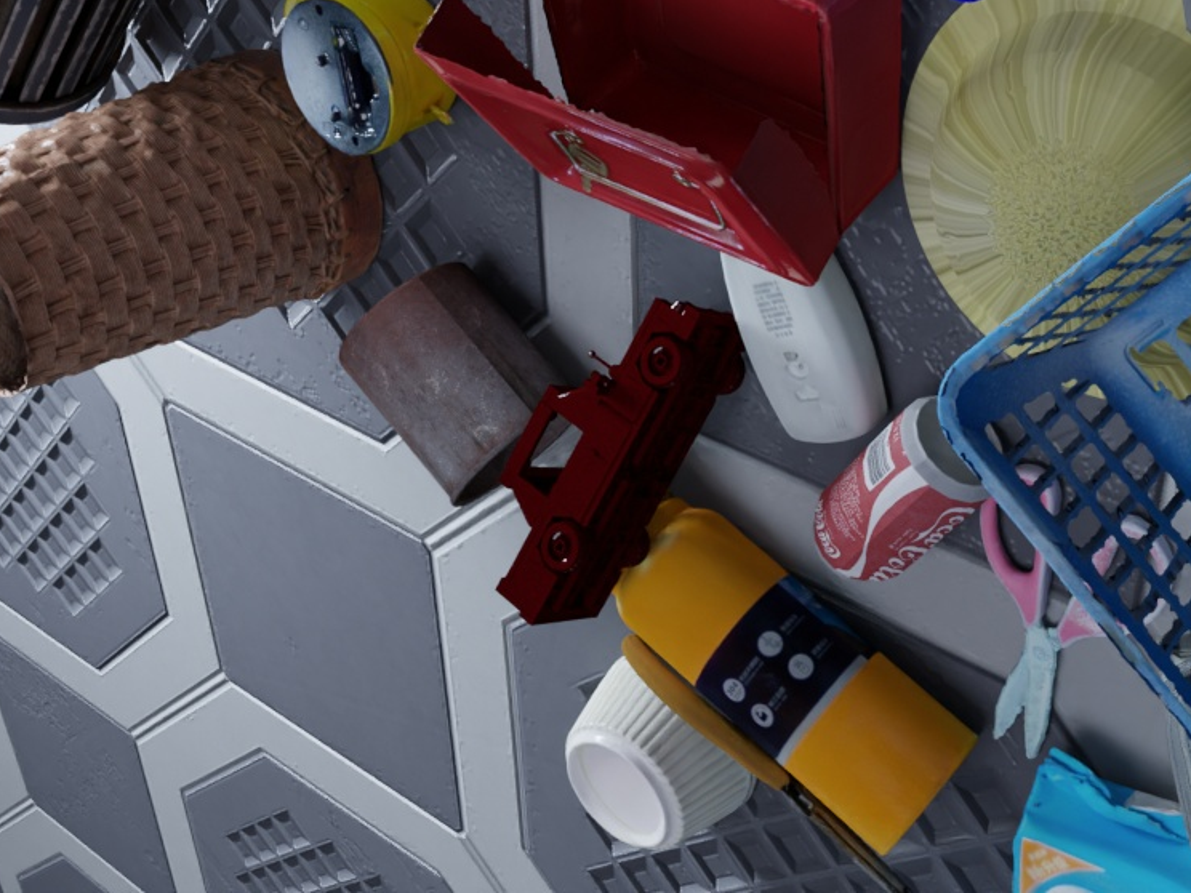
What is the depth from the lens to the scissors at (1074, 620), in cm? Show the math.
Opposite edges: (1145, 519), (1028, 758)
Real size across the view ≈ 12.2 cm
Apparent size = √((1145 − 1028)² + (758 − 519)²) = 266 px
Focal length ≈ 1470 px
Depth = focal length × real size ÷ apparent size = 1470 × 12.2 ÷ 266 = 67.4 cm
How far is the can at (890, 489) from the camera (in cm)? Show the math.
Opposite edges: (823, 559), (952, 448)
Real size across the view ≈ 7.8 cm
Apparent size = √((952 − 823)² + (559 − 448)²) = 170 px
Depth = focal length × real size ÷ apparent size = 1470 × 7.8 ÷ 170 = 67.4 cm
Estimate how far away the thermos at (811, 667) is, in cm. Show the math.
Opposite edges: (634, 565), (922, 812)
Real size across the view ≈ 19.7 cm
Apparent size = √((922 − 634)² + (812 − 565)²) = 379 px
Depth = focal length × real size ÷ apparent size = 1470 × 19.7 ÷ 379 = 76.4 cm
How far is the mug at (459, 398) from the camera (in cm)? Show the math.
Opposite edges: (360, 317), (497, 485)
Real size across the view ≈ 12.0 cm
Apparent size = √((497 − 360)² + (485 − 317)²) = 217 px
Depth = focal length × real size ÷ apparent size = 1470 × 12.0 ÷ 217 = 81.3 cm
